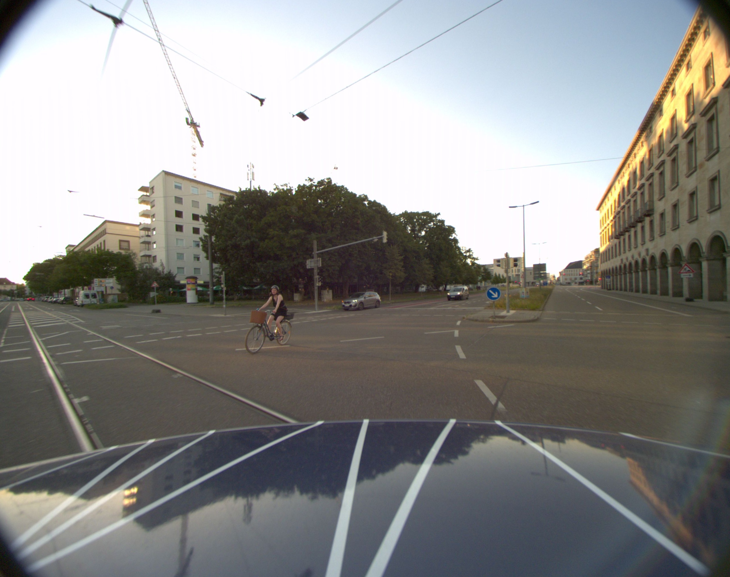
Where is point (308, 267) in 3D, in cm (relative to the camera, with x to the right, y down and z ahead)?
(-554, -231, 2447)

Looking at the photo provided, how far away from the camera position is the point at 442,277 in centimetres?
5078

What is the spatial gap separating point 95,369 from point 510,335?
11505mm

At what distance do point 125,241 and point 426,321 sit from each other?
257 ft

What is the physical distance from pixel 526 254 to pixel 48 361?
28.2m

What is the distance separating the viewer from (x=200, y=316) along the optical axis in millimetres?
20559

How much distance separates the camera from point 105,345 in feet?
28.3

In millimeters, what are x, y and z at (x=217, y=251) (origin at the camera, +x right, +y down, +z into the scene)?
(-18470, -4962, 31725)

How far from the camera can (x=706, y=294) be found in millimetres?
19264

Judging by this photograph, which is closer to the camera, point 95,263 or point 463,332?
point 463,332

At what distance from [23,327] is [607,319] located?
3103 centimetres

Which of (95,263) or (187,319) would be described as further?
(95,263)

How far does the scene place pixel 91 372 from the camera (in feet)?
18.6

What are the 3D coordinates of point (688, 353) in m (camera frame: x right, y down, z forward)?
(7.85, 1.51, 6.25)

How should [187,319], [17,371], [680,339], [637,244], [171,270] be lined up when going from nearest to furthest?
[17,371], [680,339], [187,319], [637,244], [171,270]

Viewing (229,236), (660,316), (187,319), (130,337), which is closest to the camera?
(130,337)

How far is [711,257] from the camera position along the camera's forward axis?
61.9 feet

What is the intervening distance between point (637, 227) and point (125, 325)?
184ft

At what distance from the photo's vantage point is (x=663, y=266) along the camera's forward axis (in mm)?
27710

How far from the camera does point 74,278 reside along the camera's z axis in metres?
49.0

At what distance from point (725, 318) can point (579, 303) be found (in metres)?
9.95

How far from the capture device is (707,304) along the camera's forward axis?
57.9 feet

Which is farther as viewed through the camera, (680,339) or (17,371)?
(680,339)
